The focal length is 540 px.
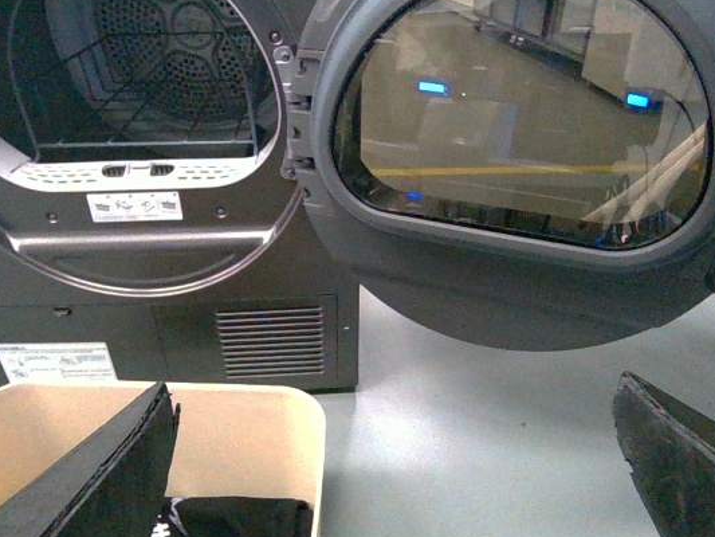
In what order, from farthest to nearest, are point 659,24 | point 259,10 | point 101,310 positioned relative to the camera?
1. point 101,310
2. point 259,10
3. point 659,24

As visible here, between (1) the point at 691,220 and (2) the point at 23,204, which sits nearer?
(1) the point at 691,220

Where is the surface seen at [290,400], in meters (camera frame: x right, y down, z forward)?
(-0.075, 0.148, 0.596)

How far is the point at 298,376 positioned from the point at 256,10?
1.647 ft

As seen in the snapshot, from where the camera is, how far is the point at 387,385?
2.891 ft

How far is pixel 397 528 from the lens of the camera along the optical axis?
64.4cm

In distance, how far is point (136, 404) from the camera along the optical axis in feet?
0.285

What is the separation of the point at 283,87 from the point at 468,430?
0.549 m

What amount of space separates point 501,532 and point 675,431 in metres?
0.643

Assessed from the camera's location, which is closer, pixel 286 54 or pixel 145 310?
pixel 286 54

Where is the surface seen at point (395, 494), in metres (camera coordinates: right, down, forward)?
(0.049, 0.295, 0.694)

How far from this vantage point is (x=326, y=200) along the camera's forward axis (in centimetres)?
56.9

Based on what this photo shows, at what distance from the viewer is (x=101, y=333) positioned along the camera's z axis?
75.5 centimetres

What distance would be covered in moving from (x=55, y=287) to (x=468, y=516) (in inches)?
24.51

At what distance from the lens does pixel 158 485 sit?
88 mm

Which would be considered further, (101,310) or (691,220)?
(101,310)

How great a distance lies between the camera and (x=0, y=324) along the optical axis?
0.736m

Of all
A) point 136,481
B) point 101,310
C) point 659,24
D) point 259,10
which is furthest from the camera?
point 101,310

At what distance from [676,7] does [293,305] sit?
535mm

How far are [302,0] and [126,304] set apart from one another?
0.461m

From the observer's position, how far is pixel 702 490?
0.079 meters

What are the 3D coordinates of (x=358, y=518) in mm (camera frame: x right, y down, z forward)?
(2, 308, 654)

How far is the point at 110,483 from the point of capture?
0.243 feet
